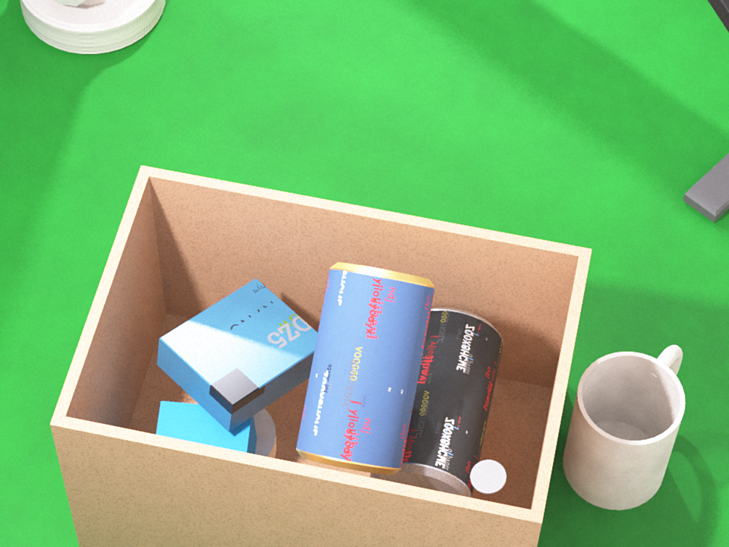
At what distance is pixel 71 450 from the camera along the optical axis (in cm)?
118.3

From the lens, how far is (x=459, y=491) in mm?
1213

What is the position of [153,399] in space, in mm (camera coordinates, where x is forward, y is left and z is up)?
(1364, 149, -89)

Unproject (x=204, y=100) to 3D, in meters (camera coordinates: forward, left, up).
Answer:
(1.519, 0.126, 0.136)

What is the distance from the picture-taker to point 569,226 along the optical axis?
1.46 m

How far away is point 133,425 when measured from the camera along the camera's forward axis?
135.2 cm

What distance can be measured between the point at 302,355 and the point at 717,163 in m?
0.40

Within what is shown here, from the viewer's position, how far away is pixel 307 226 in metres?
1.27

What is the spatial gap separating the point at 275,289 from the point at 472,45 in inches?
12.69

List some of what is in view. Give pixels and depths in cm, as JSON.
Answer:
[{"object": "coin", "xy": [488, 477], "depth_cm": 121.6}, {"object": "can", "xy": [365, 368], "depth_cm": 115.9}]

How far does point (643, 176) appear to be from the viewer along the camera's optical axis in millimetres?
1485

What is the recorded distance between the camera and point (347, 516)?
1.18 metres

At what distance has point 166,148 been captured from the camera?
1.49 metres

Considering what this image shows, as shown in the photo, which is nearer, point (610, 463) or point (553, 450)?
point (553, 450)

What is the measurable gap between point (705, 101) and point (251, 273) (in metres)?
0.42

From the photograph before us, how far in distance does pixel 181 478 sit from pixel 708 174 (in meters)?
0.52

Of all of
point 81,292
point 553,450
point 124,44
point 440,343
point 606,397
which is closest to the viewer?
point 553,450

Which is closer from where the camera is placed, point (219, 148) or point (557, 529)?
point (557, 529)
